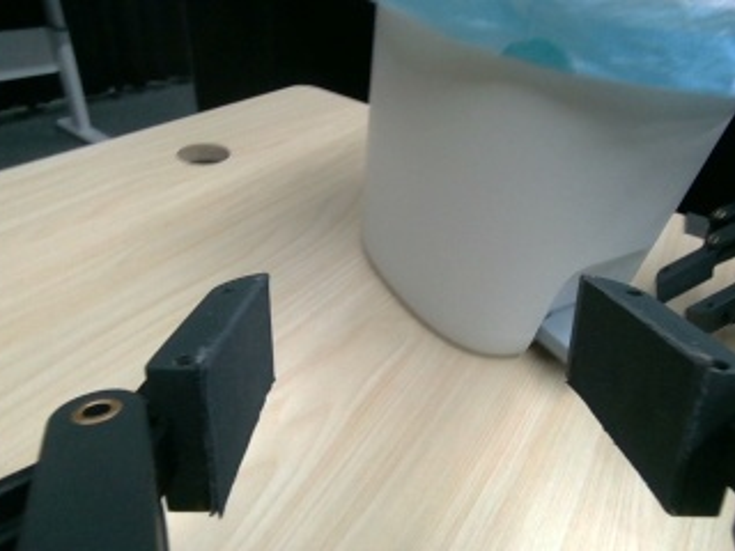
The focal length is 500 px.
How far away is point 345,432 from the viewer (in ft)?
0.853

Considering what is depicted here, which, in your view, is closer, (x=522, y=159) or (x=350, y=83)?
(x=522, y=159)

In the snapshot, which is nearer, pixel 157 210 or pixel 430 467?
pixel 430 467

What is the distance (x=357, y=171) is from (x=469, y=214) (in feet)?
0.815

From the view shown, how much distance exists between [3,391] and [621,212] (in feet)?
1.084

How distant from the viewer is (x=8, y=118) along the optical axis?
201.9 centimetres

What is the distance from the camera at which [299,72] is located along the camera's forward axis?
1.540 meters

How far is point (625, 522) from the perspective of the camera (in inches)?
9.24

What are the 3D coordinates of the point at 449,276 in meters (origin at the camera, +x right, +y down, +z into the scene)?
(0.049, 0.001, 0.297)

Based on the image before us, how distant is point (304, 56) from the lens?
1.491 meters

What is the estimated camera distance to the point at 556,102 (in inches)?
8.49

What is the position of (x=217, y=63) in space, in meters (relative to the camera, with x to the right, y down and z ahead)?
(-0.457, -0.646, 1.522)

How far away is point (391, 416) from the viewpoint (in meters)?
0.271

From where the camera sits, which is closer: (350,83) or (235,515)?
(235,515)

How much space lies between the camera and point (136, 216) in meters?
0.392

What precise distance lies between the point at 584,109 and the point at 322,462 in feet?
0.668

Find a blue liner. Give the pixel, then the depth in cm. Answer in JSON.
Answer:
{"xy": [630, 37], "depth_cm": 17.7}

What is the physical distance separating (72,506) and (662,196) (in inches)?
11.51
